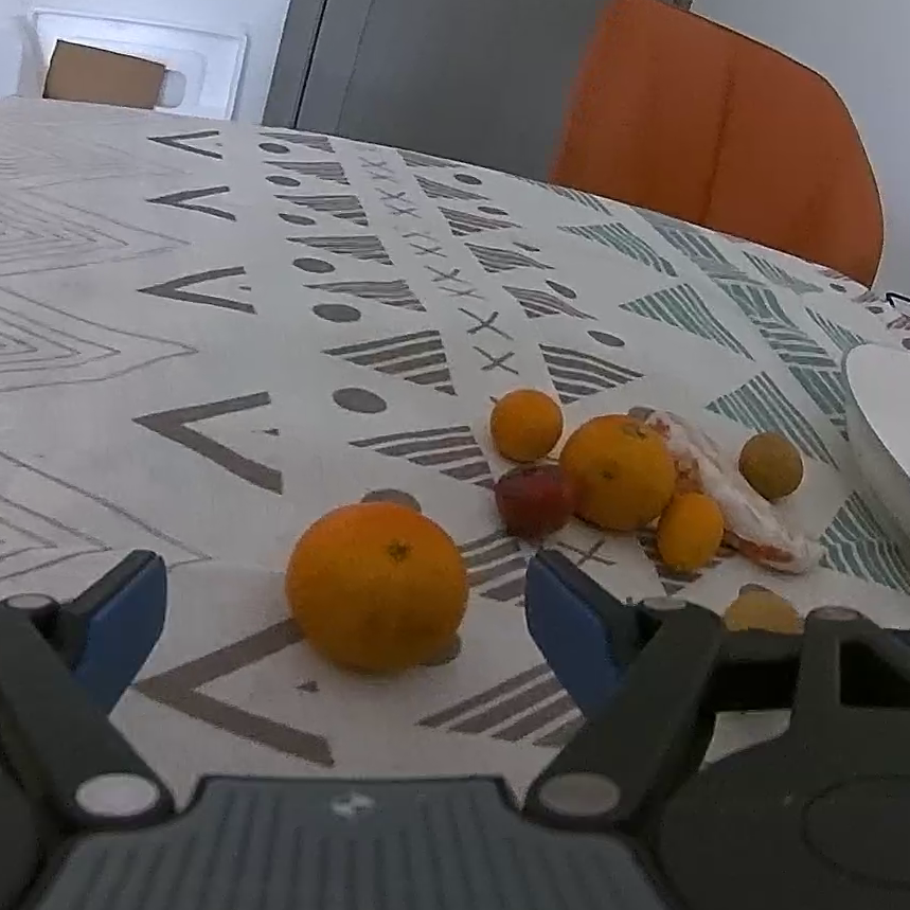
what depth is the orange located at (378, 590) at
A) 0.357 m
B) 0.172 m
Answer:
B)
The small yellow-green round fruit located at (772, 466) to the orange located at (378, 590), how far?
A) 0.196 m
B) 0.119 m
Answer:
A)
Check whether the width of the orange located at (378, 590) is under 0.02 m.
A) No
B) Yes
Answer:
A)
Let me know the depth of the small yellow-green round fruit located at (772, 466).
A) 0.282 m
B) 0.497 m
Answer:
A)
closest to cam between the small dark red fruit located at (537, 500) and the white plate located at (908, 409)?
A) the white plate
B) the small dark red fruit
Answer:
B)
